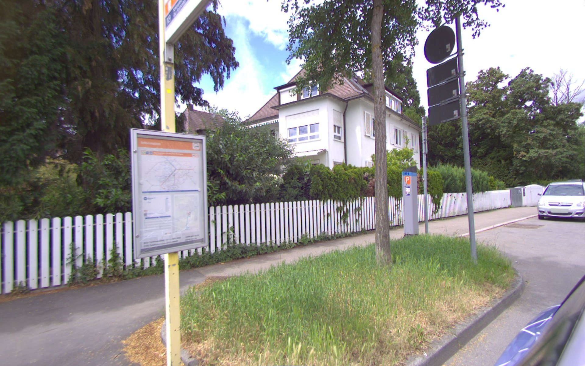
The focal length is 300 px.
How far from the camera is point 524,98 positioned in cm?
2549

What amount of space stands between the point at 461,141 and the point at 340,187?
23954 mm

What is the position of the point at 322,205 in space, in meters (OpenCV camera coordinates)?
(0.92, 0.69, 8.26)

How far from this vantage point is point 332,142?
17266 mm

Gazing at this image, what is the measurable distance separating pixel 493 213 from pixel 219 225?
538 inches

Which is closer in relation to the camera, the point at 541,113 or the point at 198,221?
the point at 198,221

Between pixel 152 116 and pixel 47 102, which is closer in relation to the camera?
pixel 47 102

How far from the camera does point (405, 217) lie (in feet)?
25.8

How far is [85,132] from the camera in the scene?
7014 mm

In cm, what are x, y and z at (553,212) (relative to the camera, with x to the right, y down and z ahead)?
(1106, 133, 1262)

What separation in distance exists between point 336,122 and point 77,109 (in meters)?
13.7

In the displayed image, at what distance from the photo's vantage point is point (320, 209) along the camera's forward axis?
8302mm

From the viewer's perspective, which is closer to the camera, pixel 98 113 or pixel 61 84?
pixel 61 84

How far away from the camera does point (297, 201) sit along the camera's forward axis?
7.66 meters

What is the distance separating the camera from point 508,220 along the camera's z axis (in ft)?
39.9

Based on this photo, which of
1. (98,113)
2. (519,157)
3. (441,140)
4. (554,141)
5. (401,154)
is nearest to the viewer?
(98,113)

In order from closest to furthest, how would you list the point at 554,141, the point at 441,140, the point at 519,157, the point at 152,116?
1. the point at 152,116
2. the point at 554,141
3. the point at 519,157
4. the point at 441,140

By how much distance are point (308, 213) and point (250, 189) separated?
2.08m

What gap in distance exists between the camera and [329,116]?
1706 centimetres

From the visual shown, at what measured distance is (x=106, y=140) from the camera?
22.1 feet

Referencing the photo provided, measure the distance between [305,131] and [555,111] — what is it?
21501 mm

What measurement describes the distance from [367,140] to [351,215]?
10269mm

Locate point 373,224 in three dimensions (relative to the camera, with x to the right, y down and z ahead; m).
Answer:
(2.70, 1.37, 9.68)
